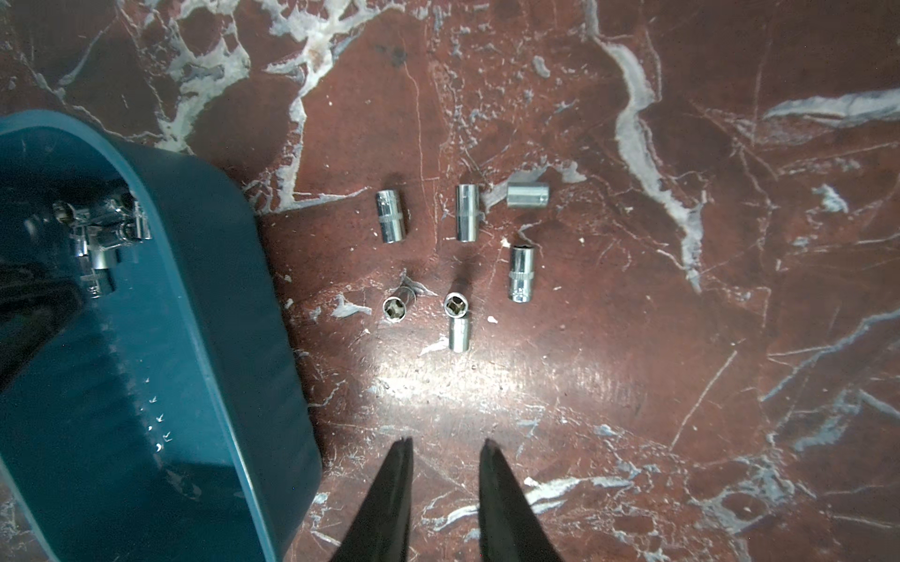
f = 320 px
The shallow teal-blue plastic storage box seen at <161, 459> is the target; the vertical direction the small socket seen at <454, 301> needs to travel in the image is down.
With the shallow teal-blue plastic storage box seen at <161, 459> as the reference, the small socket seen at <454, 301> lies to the right in the picture.
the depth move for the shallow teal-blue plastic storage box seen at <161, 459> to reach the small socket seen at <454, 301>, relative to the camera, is closer
